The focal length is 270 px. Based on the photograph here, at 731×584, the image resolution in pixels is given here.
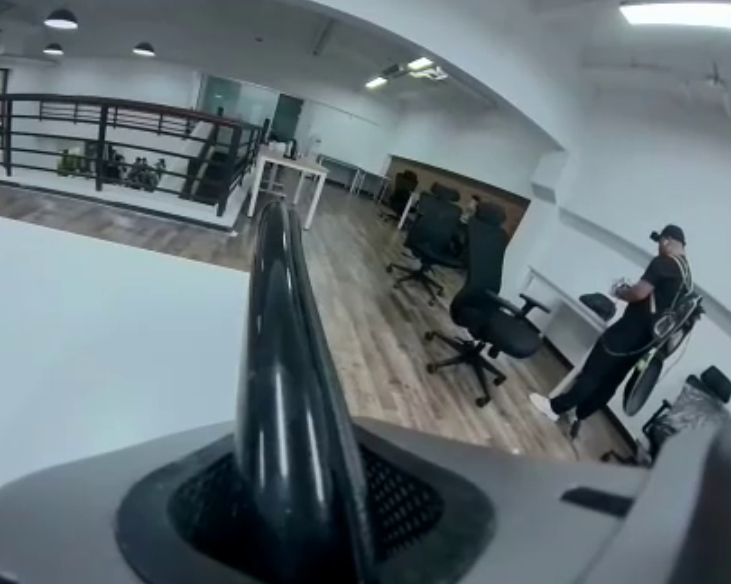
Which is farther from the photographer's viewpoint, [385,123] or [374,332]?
[385,123]

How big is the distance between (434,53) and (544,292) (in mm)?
2894

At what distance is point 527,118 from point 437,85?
13.040ft

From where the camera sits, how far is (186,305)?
12.76 inches

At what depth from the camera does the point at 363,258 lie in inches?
124.55

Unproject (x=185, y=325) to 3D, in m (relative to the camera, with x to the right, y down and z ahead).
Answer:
(-0.227, 0.045, 0.296)

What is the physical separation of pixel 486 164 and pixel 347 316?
4100mm

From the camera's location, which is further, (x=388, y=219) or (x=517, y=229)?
(x=388, y=219)

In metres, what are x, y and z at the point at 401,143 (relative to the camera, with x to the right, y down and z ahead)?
(1.022, -3.675, 6.421)

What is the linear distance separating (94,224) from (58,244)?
215.1cm

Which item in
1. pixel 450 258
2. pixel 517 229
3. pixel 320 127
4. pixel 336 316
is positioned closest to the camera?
pixel 336 316

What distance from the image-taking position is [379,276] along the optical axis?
113.03 inches

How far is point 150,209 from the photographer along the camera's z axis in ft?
6.525

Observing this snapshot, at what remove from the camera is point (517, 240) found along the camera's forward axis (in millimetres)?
3806

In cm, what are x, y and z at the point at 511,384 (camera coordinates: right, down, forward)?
(118.1, 72.6, 210.2)

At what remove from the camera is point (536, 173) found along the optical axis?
340.4 cm

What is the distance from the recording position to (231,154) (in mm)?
2102

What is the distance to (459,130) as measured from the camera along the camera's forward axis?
5.128 metres

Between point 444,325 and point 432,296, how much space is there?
44.9 centimetres

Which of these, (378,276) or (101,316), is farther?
(378,276)

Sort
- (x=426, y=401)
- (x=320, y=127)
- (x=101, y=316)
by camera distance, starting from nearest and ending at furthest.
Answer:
(x=101, y=316) → (x=426, y=401) → (x=320, y=127)

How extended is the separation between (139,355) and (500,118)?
569.7 cm

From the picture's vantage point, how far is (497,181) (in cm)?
424.3
